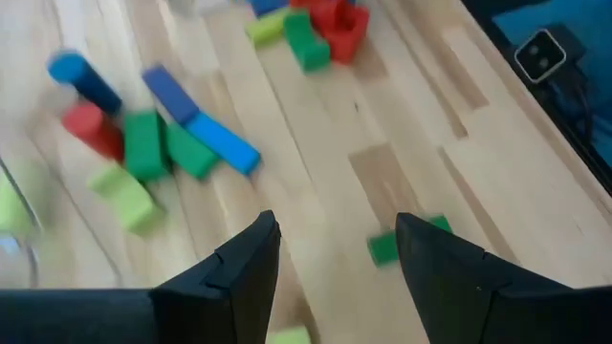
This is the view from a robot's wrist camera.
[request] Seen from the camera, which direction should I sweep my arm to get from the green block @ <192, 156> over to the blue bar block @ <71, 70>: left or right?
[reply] left
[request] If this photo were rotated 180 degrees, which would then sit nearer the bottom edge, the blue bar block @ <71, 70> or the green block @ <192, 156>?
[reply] the blue bar block
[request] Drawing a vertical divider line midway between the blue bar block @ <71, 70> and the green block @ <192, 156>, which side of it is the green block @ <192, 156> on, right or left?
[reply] right
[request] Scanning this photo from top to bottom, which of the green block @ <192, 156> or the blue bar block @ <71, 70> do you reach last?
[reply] the green block
